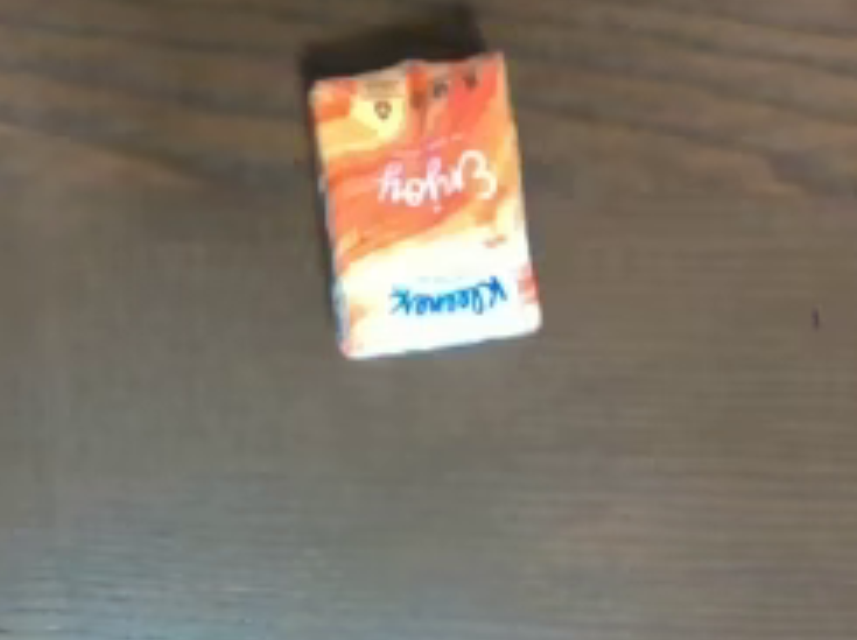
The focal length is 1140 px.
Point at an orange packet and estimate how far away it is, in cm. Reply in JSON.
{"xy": [414, 120], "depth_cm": 29.5}
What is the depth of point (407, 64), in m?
0.30
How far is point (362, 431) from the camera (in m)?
0.33
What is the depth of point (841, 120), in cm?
33.0
